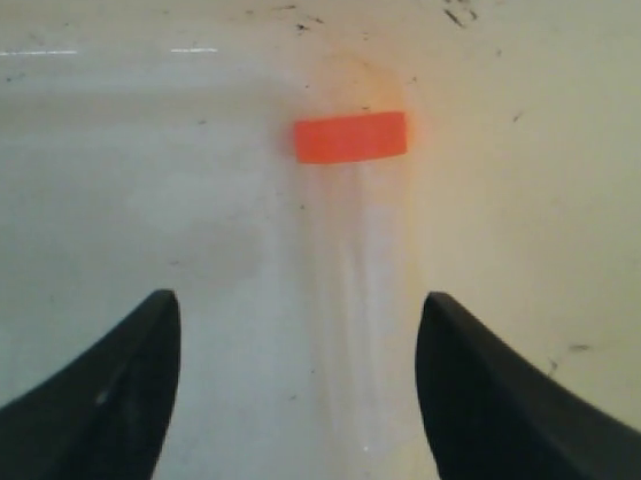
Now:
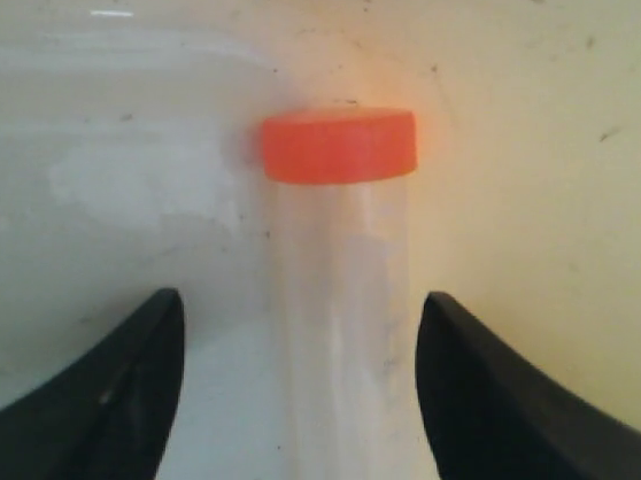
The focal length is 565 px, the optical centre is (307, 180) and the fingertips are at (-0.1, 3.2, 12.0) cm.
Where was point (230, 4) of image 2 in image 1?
[272, 40]
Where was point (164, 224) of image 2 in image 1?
[227, 198]
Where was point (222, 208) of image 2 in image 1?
[267, 186]
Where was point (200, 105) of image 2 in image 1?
[254, 114]
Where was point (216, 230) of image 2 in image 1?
[265, 201]
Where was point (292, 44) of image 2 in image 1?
[318, 67]
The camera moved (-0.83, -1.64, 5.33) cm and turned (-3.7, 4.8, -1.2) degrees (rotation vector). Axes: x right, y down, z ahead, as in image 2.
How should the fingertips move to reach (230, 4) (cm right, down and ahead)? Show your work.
In image 1: (272, 40)
Lens distortion: small
With the camera's turn undone = (272, 40) rotated by (3.7, -4.8, 1.2) degrees = (226, -2)
Parallax in y = -2 - 4 = -6 px, too small to triangulate
Depth by eye ≈ 11.8 cm
Right of the camera = (x - centre x) × depth / focal length = (230 - 307) × 11.8 / 565 = -1.6 cm
Down from the camera = (y - centre y) × depth / focal length = (4 - 180) × 11.8 / 565 = -3.7 cm
Offset = (right, down, depth) - fingertips = (-1.6, -3.7, 11.8) - (-0.1, 3.2, 12.0) = (-1.5, -6.9, -0.2) cm
Between the fingers? no
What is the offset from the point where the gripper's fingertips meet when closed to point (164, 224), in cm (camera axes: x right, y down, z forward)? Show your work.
In image 1: (227, 198)
Lens distortion: small
With the camera's turn undone = (227, 198) rotated by (3.7, -4.8, 1.2) degrees = (178, 159)
Parallax in y = 159 - 224 = -65 px
Pixels from centre = 159 - 180 = -21 px
Depth = (focal length × move down - pixels from centre × move ahead) / parallax = (565 × (-1.64) - (-21) × 5.33) / (-65) = (-926.6 - (-111.93)) / (-65) = -814.67 / (-65) = 12.5 cm
Right of the camera = (x - centre x) × depth / focal length = (164 - 307) × 12.5 / 565 = -3.2 cm
Down from the camera = (y - centre y) × depth / focal length = (224 - 180) × 12.5 / 565 = 1.0 cm
Offset = (right, down, depth) - fingertips = (-3.2, 1.0, 12.5) - (-0.1, 3.2, 12.0) = (-3.1, -2.2, 0.5) cm
Between the fingers? no
